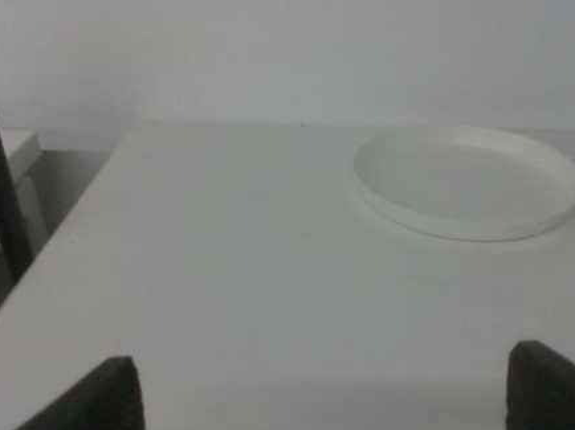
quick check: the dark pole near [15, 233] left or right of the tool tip Left.
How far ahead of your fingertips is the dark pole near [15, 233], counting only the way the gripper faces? 31.2 cm.
